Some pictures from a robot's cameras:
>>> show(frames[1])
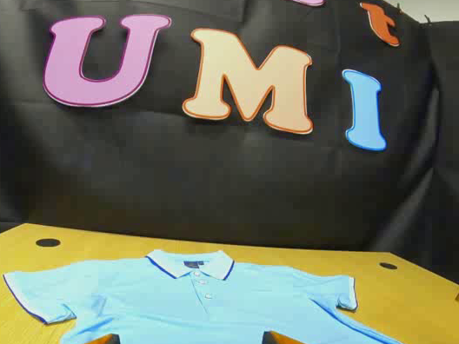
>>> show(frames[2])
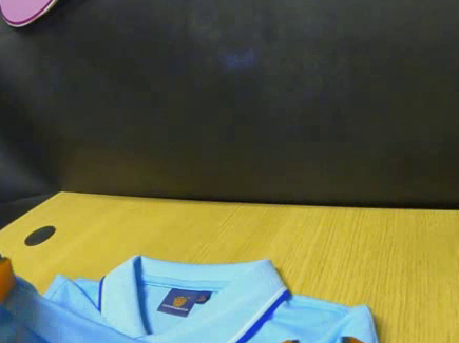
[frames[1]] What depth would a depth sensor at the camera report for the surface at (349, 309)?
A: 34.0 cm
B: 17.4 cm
A: 34.0 cm
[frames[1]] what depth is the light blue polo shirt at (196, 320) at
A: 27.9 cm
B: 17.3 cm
A: 27.9 cm
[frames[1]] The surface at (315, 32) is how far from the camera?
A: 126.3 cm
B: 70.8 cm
B: 70.8 cm
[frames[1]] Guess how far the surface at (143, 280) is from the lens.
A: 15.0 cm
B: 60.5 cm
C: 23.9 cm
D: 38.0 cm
D: 38.0 cm
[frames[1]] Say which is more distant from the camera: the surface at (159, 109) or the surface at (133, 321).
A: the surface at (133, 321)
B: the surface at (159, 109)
B: the surface at (159, 109)
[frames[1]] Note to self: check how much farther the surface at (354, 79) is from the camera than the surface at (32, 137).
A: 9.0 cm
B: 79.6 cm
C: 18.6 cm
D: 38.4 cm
C: 18.6 cm
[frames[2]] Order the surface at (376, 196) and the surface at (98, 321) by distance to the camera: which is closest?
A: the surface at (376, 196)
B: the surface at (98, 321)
B: the surface at (98, 321)
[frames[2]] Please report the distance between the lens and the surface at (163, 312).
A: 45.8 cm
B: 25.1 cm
B: 25.1 cm
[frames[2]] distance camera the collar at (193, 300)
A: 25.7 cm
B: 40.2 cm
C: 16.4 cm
A: 25.7 cm
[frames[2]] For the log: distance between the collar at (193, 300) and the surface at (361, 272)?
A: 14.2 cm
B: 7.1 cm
A: 14.2 cm
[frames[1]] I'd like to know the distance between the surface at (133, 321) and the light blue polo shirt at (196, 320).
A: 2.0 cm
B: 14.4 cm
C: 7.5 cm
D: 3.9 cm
C: 7.5 cm
